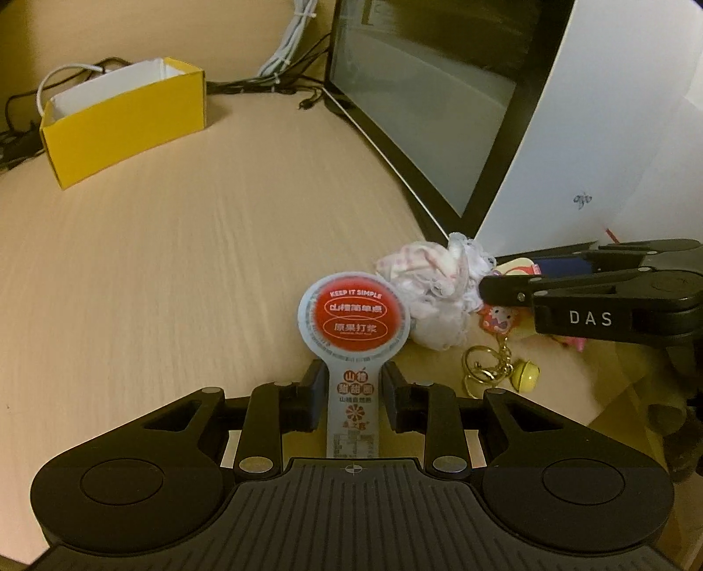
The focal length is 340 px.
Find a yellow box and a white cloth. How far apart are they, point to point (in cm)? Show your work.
Yellow box: at (135, 108), depth ≈ 21.3 cm
White cloth: at (435, 278), depth ≈ 16.9 cm
Offset in the image plane ≈ 28.2 cm
Depth offset = 21.3 - 16.9 = 4.4 cm
Distance = √(offset in the image plane² + depth offset²) = √(28.2² + 4.4²) = 28.5 cm
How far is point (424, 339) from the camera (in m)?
0.162
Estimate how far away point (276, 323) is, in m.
0.164
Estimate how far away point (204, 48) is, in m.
0.321
